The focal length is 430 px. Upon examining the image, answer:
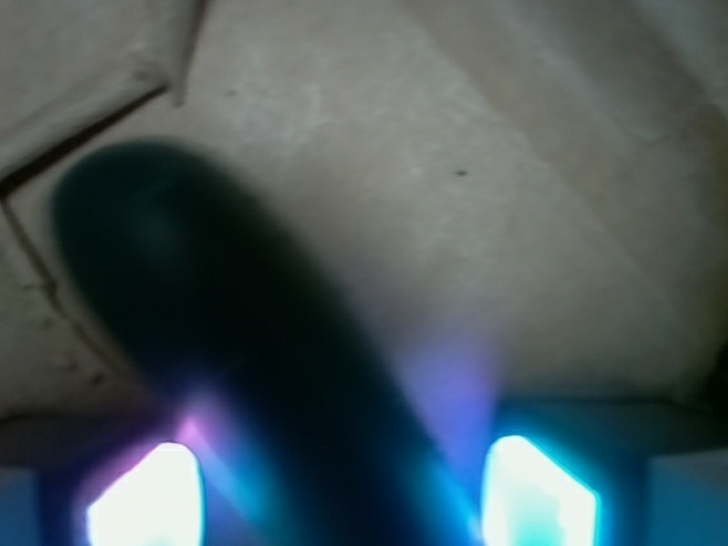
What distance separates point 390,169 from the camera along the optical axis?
0.223ft

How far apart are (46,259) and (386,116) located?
0.189 feet

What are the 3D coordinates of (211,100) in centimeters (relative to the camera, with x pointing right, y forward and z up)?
(-2.3, 6.3, 2.6)

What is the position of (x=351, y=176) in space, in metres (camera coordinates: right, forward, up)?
(-0.002, 0.068, 0.015)

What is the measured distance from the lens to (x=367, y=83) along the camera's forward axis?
0.066 meters

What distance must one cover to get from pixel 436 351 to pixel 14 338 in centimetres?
6.9

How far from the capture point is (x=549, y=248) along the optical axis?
0.238 feet

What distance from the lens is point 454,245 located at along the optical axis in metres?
0.071

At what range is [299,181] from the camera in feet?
0.219

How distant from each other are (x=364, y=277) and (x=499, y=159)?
0.028 metres

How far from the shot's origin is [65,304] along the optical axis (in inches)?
2.49

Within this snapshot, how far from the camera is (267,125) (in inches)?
2.55

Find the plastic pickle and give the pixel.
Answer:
[256, 377]

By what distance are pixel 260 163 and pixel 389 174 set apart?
20 mm

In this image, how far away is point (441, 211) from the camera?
0.070 meters
